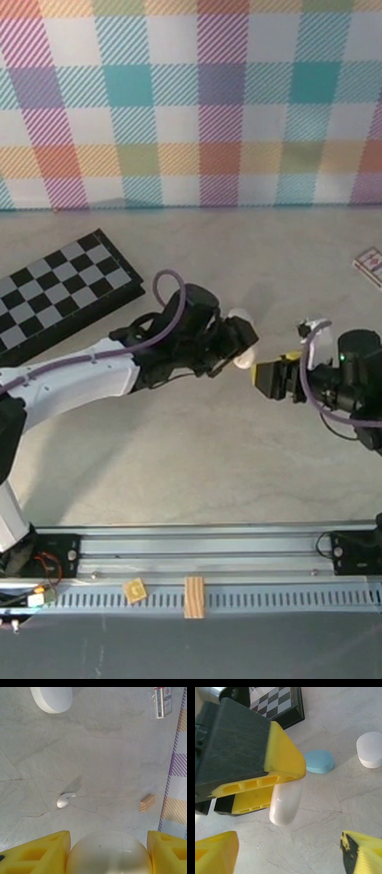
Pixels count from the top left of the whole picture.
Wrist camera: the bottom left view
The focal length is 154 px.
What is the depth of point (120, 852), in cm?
7.4
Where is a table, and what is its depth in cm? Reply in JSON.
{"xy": [113, 753], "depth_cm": 28.8}
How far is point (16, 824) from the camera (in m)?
0.175
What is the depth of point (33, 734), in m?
0.174
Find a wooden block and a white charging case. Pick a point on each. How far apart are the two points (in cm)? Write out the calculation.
Wooden block: at (147, 802), depth ≈ 40.5 cm
White charging case: at (54, 698), depth ≈ 16.0 cm
Difference in the image plane ≈ 21.8 cm
Depth difference = 40.5 − 16.0 = 24.5 cm
Total distance = √(difference in the image plane² + depth difference²) = √(21.8² + 24.5²) = 32.8 cm
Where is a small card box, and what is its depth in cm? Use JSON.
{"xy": [162, 701], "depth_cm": 37.7}
